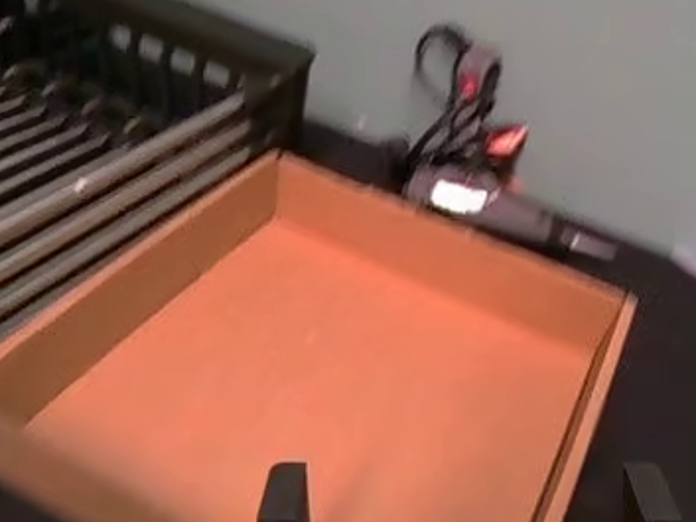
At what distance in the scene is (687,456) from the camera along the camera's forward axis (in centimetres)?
33.0

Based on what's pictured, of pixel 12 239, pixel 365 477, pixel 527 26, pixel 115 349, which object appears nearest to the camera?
pixel 12 239

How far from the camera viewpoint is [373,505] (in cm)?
29.5

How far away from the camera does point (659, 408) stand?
13.88 inches

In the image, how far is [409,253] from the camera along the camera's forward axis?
0.40 meters

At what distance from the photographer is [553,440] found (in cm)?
33.0

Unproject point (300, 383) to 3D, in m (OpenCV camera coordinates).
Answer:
(-0.020, 0.053, 0.339)

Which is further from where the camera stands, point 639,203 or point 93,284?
point 639,203

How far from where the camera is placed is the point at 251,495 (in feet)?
0.96

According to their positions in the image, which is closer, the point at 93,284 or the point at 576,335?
the point at 93,284

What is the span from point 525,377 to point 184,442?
6.10 inches

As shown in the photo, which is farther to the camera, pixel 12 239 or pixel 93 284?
pixel 93 284

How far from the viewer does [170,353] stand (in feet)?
1.13

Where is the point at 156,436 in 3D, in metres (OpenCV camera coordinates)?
(-0.073, 0.068, 0.310)

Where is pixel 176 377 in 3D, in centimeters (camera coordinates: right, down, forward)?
(-7.1, 4.9, 33.5)

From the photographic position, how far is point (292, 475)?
17.6 centimetres

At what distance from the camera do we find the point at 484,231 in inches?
17.19

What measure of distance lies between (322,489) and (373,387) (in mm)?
59

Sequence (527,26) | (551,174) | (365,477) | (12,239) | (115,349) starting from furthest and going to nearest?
(551,174) → (527,26) → (115,349) → (365,477) → (12,239)

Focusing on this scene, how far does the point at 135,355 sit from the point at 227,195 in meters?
0.09

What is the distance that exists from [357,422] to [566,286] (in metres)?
0.12

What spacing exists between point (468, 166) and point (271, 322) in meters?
0.15

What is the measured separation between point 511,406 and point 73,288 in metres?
0.19
